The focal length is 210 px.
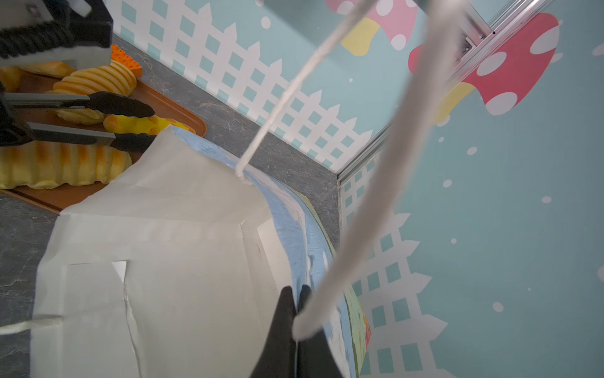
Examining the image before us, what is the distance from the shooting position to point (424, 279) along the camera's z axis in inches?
13.56

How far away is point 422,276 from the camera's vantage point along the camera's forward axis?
0.347 meters

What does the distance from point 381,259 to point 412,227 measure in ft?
0.289

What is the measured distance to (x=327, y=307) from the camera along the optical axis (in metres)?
0.083

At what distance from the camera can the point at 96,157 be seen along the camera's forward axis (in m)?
0.266

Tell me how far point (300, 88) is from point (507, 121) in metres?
0.410

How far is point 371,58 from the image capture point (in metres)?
0.486

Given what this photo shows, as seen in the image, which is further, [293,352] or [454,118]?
[454,118]

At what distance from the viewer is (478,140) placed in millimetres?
368

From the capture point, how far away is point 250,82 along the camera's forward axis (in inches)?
21.50

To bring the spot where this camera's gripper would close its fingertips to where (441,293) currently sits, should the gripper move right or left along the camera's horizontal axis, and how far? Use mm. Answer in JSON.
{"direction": "right", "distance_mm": 217}

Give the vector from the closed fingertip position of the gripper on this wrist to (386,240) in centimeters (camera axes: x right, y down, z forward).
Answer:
(19.2, 6.8, 35.4)

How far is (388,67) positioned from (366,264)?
0.426 meters

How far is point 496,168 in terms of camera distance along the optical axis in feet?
1.059

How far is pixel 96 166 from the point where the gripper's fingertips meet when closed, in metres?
0.310

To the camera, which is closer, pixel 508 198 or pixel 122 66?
pixel 508 198

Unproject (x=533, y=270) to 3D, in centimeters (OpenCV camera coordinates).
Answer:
(27.3, 9.7, 24.3)

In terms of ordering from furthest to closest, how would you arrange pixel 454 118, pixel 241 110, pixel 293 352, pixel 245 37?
pixel 241 110
pixel 245 37
pixel 454 118
pixel 293 352

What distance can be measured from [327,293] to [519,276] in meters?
0.308

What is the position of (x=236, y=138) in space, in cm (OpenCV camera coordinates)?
(-14.1, -9.3, 49.8)

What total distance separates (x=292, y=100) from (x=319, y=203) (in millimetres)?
264

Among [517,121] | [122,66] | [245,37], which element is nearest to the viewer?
[517,121]

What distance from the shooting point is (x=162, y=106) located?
422 mm

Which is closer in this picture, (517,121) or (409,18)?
(517,121)

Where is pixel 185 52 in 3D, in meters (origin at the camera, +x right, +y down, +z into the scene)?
(-0.271, -0.293, 0.516)

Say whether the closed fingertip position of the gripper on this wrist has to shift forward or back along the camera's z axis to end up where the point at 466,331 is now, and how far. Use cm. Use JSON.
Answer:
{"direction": "forward", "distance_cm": 17.6}

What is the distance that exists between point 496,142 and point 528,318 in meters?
0.236
